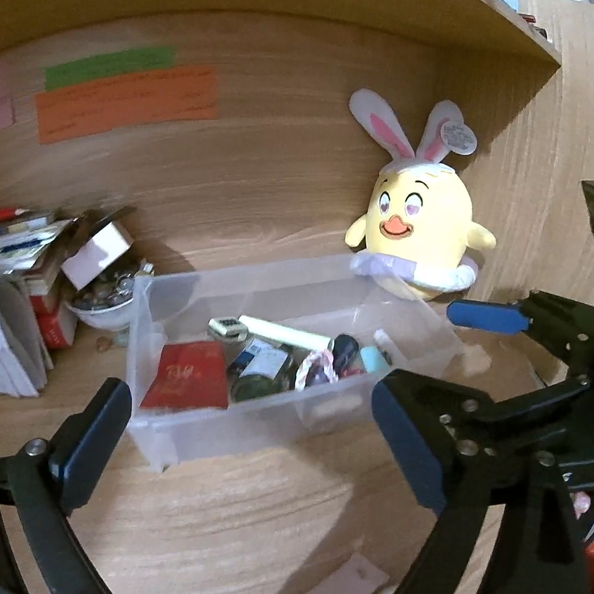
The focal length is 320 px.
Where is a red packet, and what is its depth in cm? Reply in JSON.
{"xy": [190, 376], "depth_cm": 23.0}
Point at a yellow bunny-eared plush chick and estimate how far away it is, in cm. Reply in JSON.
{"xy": [422, 240], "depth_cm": 31.5}
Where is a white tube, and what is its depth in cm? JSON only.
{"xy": [288, 331], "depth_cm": 29.3}
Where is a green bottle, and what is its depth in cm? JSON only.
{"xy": [257, 381], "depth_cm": 22.0}
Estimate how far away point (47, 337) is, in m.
0.282
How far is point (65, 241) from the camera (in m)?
0.287
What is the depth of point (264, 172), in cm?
37.0
